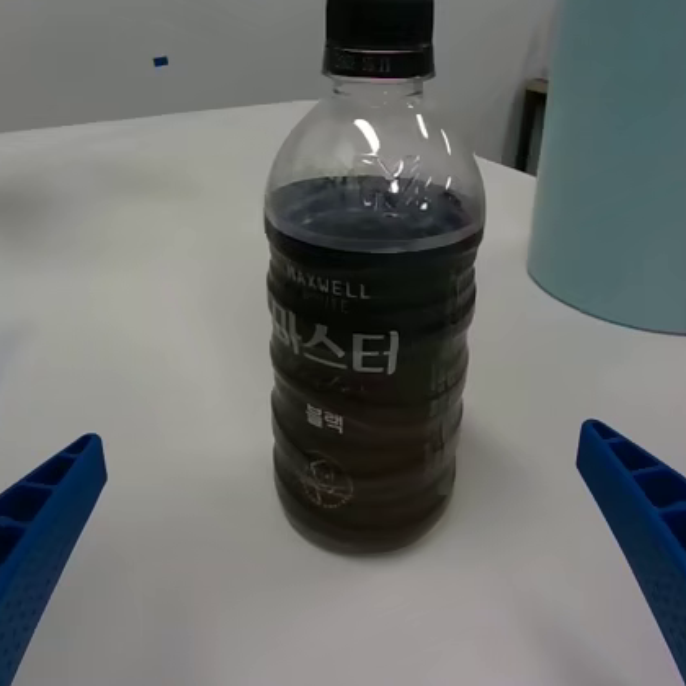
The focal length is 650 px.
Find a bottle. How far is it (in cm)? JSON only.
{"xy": [376, 232], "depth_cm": 17.1}
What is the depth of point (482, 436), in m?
0.28
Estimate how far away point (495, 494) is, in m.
0.25
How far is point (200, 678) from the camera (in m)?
0.18
